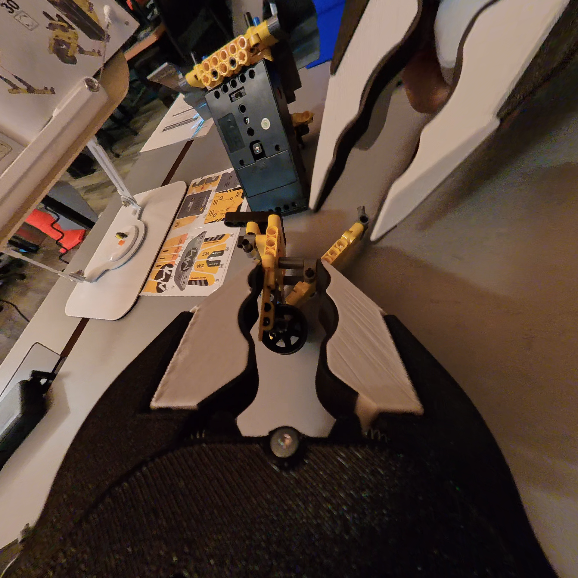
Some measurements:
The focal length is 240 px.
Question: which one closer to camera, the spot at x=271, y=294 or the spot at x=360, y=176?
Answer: The spot at x=271, y=294

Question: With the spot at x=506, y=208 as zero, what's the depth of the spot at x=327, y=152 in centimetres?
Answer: -3.2 cm

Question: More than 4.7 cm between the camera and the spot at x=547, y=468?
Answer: Yep

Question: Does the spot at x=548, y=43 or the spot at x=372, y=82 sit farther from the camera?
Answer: The spot at x=372, y=82

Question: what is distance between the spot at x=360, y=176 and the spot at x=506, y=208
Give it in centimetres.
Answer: 11.5 cm

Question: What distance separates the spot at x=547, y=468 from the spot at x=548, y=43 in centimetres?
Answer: 16.6 cm

